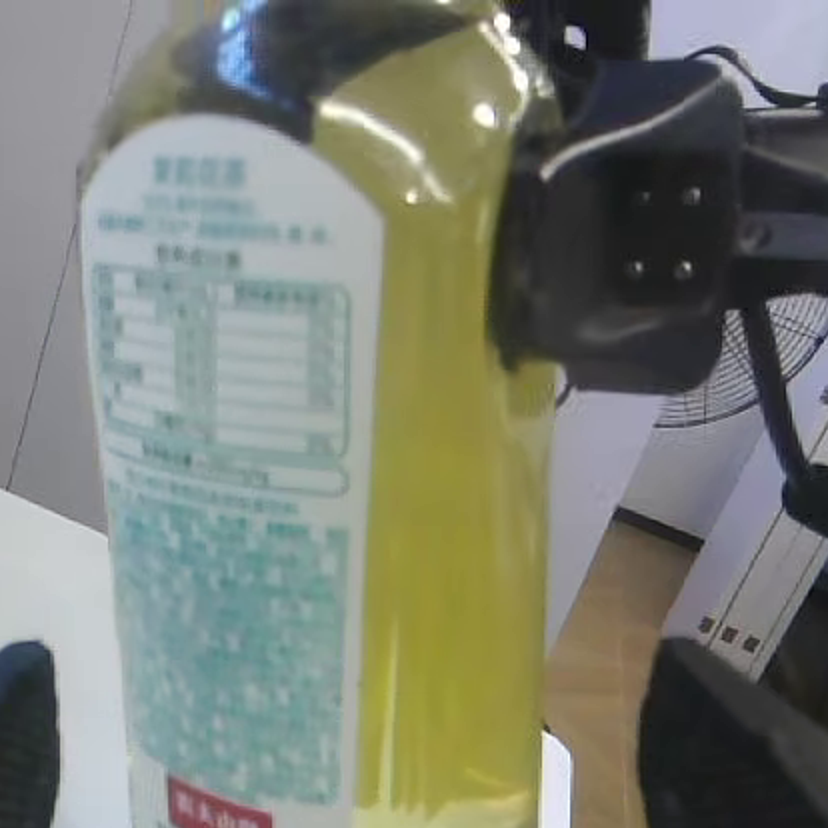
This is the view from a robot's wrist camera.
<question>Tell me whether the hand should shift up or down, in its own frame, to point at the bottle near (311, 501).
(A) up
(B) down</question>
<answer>A</answer>
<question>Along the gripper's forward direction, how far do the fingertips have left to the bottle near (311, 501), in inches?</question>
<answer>0.3 inches</answer>
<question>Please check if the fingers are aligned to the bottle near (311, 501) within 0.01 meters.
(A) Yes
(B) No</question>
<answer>B</answer>
